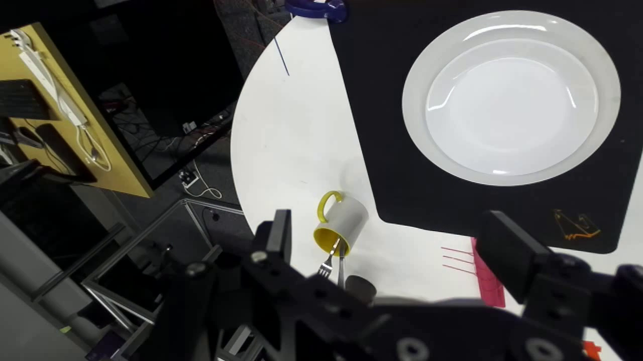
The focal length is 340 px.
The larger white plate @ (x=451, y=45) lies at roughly 42.0 centimeters from the camera.
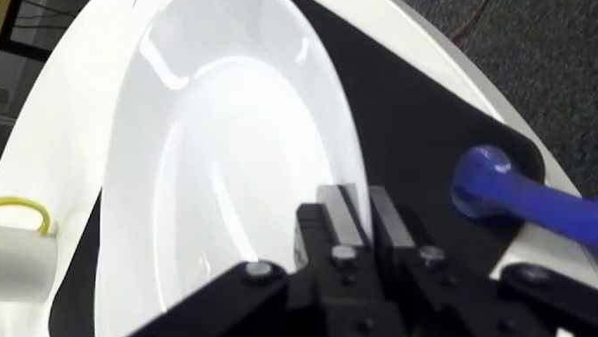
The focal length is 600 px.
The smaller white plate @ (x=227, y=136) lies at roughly 24.7 centimeters from the camera.
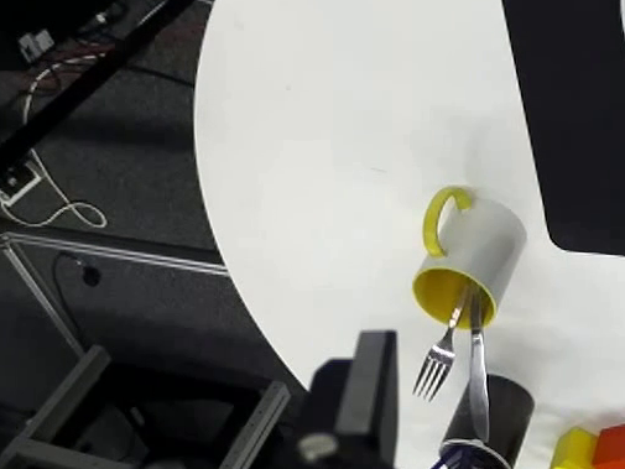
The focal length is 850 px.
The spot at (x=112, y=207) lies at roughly 254.0 centimeters from the camera.
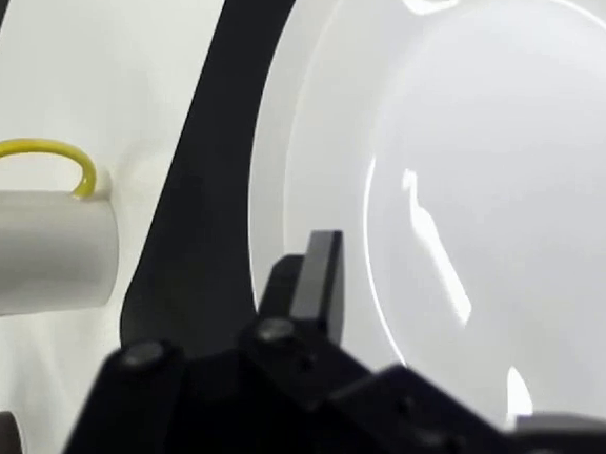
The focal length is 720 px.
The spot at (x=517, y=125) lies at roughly 20.5 centimeters from the camera.
